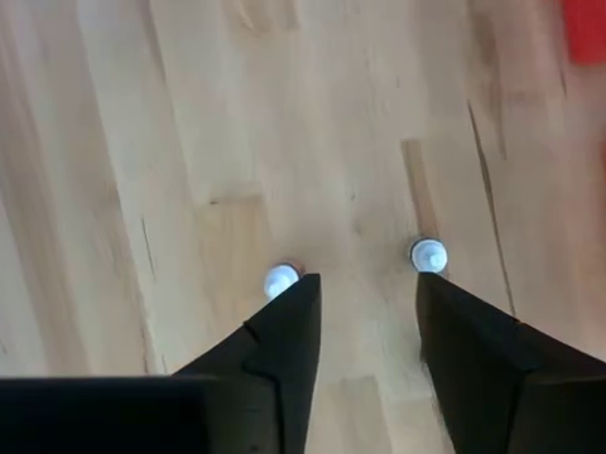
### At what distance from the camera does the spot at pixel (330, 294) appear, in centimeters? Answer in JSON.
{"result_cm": 25.1}

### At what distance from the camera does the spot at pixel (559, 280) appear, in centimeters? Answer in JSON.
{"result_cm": 23.0}

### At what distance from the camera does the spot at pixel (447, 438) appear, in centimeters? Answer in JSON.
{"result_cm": 24.4}

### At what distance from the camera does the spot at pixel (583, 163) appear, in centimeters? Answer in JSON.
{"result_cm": 22.5}

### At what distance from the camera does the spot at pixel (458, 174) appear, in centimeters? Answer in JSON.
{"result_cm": 23.6}

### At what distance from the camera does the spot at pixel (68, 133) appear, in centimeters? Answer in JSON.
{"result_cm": 26.9}

